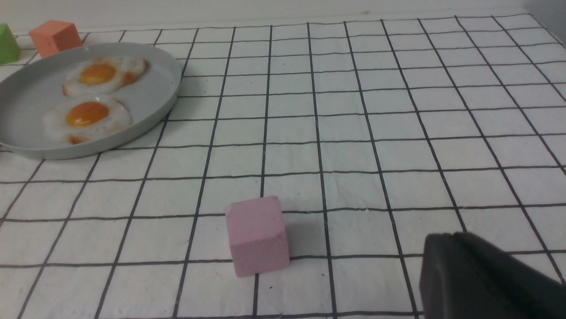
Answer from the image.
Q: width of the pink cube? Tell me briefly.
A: Roughly 34 millimeters.
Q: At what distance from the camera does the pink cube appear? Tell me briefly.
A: Maybe 236 millimeters.
